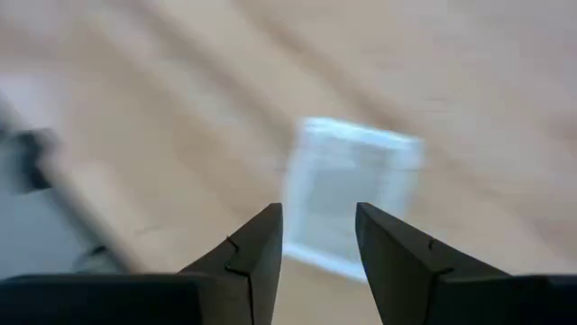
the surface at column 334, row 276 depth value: 20cm.
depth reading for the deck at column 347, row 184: 19cm.
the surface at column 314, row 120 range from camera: 20cm.
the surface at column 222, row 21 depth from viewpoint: 22cm.
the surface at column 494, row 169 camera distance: 17cm.
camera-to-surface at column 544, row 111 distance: 16cm.
